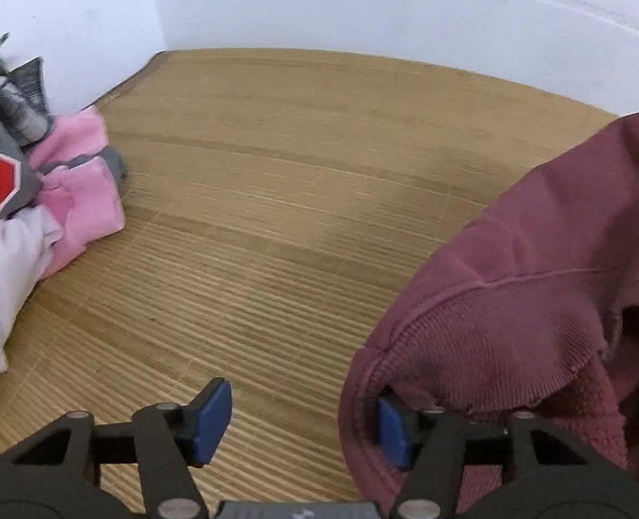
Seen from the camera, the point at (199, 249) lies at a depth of 37 centimetres.
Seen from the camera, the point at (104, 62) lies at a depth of 63 centimetres.
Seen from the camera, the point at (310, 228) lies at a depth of 38 centimetres.
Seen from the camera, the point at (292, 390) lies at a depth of 28 centimetres.
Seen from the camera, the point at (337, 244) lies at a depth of 36 centimetres.
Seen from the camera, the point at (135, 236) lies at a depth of 39 centimetres.
